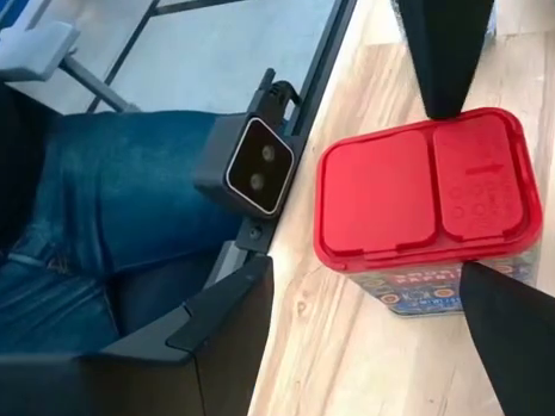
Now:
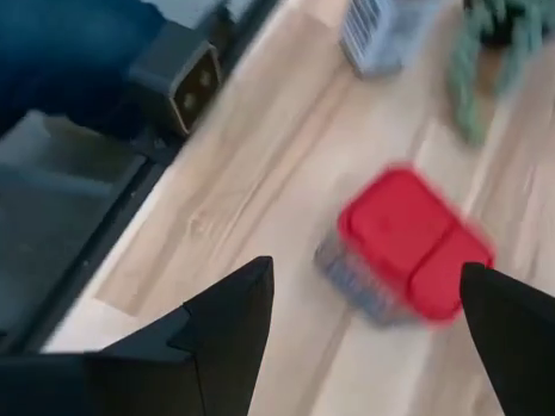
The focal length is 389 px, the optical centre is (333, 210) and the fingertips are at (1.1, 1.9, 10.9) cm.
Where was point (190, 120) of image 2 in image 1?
[270, 201]
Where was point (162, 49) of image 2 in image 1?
[212, 143]
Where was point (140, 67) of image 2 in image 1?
[198, 169]
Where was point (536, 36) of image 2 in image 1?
out of view
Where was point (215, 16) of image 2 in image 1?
[261, 91]
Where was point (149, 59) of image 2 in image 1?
[203, 158]
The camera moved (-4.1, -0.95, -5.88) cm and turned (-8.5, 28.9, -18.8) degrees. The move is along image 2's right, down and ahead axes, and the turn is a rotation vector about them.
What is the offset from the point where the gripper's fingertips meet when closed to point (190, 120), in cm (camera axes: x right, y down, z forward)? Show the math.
Match in image 1: (270, 201)
Lens distortion: small
Without the rotation = (270, 201) rotated by (8.5, -28.9, 18.8) degrees = (48, 69)
Disparity in x = 48 - 190 = -142 px
Pixels from centre = 48 - 333 = -285 px
Depth = (focal length × move right - pixels from centre × move ahead) / disparity = (389 × (-4.1) - (-285) × (-5.88)) / (-142) = (-1594.9 - 1675.8) / (-142) = -3270.7 / (-142) = 23.0 cm
Right of the camera = (x - centre x) × depth / focal length = (190 - 333) × 23.0 / 389 = -8.5 cm
Down from the camera = (y - centre y) × depth / focal length = (120 - 210) × 23.0 / 389 = -5.3 cm
From the fingertips = (right, down, depth) - fingertips = (-8.5, -5.3, 23.0) - (1.1, 1.9, 10.9) = (-9.6, -7.2, 12.1) cm
Between the fingers? no
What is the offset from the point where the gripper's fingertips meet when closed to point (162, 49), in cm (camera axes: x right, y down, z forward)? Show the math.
Match in image 1: (212, 143)
Lens distortion: small
Without the rotation = (212, 143) rotated by (8.5, -28.9, 18.8) degrees = (-25, -48)
Disparity in x = -25 - 162 = -187 px
Pixels from centre = -25 - 333 = -358 px
Depth = (focal length × move right - pixels from centre × move ahead) / disparity = (389 × (-4.1) - (-358) × (-5.88)) / (-187) = (-1594.9 - 2105.04) / (-187) = -3699.94 / (-187) = 19.8 cm
Right of the camera = (x - centre x) × depth / focal length = (162 - 333) × 19.8 / 389 = -8.7 cm
Down from the camera = (y - centre y) × depth / focal length = (49 - 210) × 19.8 / 389 = -8.2 cm
From the fingertips = (right, down, depth) - fingertips = (-8.7, -8.2, 19.8) - (1.1, 1.9, 10.9) = (-9.8, -10.1, 8.9) cm
Between the fingers? no
